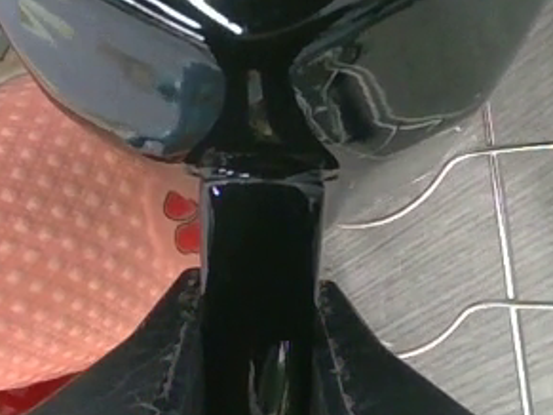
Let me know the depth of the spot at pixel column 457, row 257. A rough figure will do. 26 cm
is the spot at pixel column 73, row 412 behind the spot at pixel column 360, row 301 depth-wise no
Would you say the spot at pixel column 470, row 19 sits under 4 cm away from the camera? no
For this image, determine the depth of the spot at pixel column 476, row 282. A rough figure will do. 26 cm
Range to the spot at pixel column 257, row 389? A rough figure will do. 12 cm
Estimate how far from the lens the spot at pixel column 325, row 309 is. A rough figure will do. 13 cm
